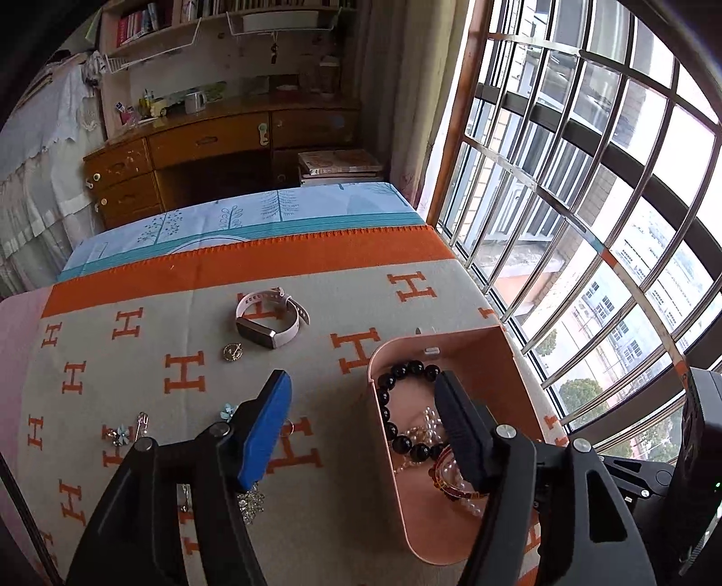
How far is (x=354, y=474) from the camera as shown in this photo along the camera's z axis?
0.611ft

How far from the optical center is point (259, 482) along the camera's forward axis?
172 millimetres

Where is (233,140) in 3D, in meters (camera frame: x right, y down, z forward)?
(-0.467, -0.613, 0.816)

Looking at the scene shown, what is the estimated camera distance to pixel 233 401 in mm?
212

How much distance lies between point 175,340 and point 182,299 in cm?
5.6

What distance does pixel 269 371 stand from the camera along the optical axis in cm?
23.6

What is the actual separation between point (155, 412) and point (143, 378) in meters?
0.041

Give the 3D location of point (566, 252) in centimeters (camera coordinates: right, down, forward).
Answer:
(47.2, -12.2, 49.4)

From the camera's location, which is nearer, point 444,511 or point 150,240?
point 444,511

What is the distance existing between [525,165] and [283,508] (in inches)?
32.18

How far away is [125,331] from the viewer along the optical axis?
0.772 ft

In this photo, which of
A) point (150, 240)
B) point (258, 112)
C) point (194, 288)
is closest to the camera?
point (194, 288)

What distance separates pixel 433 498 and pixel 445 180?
0.949 metres

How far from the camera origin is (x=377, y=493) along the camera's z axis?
0.581ft

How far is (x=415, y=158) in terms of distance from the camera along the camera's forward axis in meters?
0.634

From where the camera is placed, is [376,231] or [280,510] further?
[376,231]

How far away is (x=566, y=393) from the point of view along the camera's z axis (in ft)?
1.760
